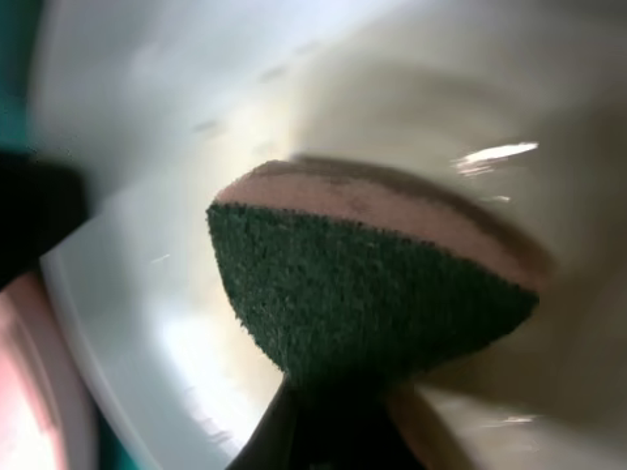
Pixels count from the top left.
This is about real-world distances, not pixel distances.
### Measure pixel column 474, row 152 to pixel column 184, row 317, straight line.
9.7 centimeters

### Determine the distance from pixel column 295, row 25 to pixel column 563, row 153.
5.9 centimeters

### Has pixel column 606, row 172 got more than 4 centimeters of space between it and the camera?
yes

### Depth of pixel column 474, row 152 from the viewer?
8.1 centimeters

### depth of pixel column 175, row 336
13.6 centimeters

